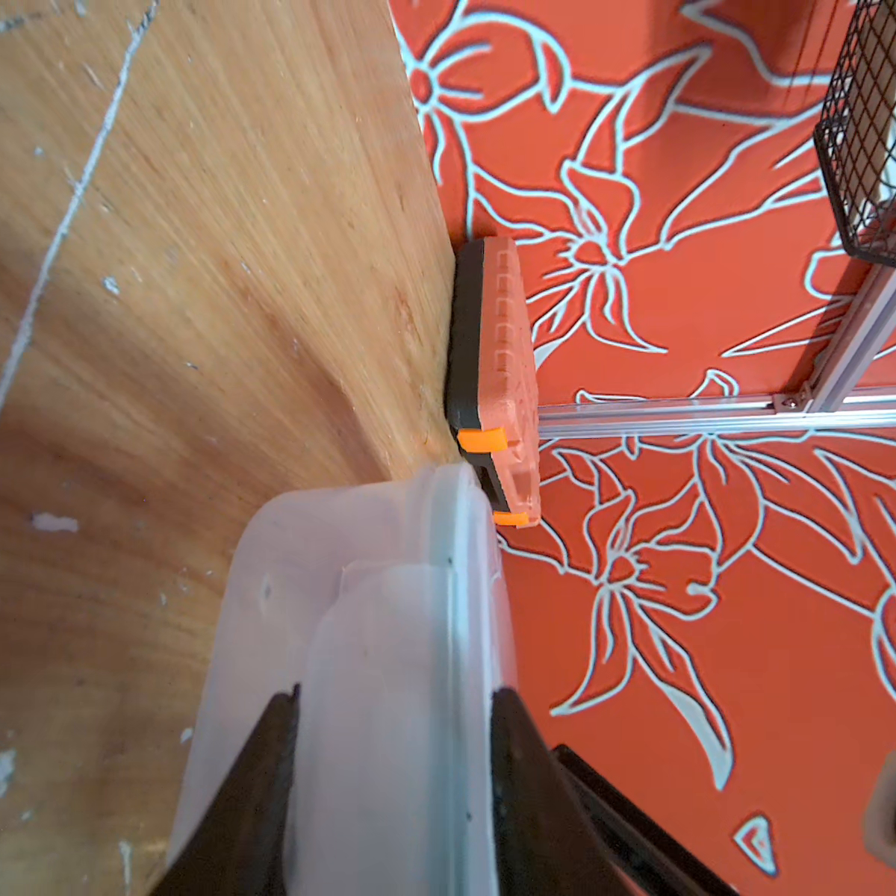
Operator: How far left or right should I steer the arm to line up with the orange tool case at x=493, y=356?
Robot: right by 8.5 centimeters
Operator: Camera-to-orange tool case range?
Robot: approximately 41.1 centimeters
